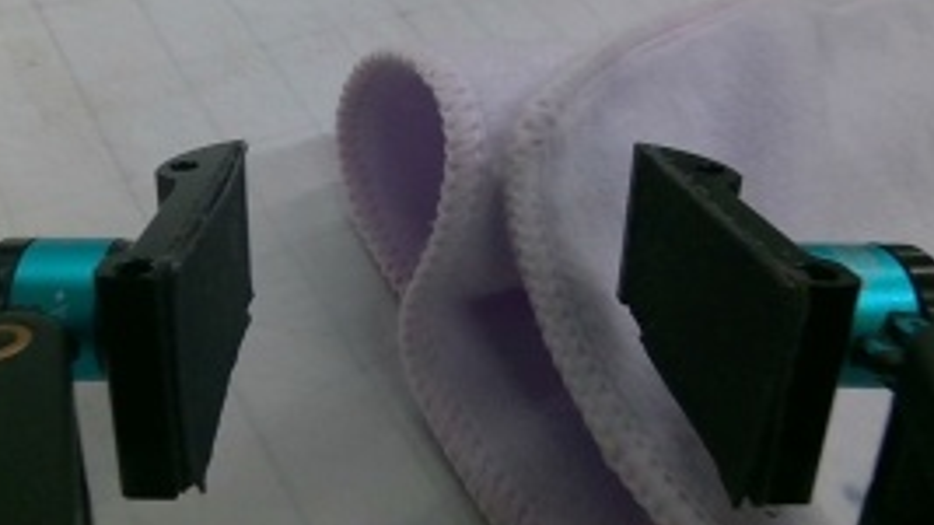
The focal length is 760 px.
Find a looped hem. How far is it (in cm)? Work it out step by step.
Position in the image: (411, 180)
Opposite edges: (391, 57), (391, 288)
Apparent size = 288 - 57 = 231 px
Real size ≈ 3.9 cm
Distance = focal length × real size / apparent size = 760 × 3.9 / 231 = 12.8 cm
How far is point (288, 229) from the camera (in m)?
0.137
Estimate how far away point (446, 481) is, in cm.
10.7
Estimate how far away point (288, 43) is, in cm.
16.9
